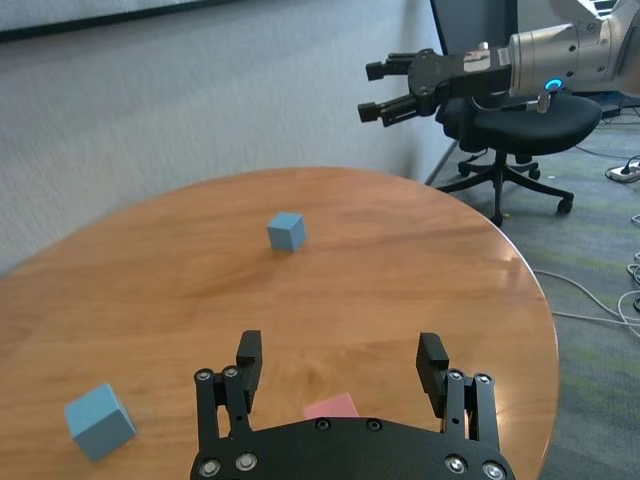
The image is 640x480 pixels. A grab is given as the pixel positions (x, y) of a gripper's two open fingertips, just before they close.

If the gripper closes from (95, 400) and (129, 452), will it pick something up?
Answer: Yes

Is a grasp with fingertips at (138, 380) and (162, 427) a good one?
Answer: No

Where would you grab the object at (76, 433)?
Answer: [[66, 454], [143, 404]]

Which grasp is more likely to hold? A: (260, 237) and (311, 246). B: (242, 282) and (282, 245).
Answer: A

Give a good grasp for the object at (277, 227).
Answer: [[266, 235], [308, 244]]

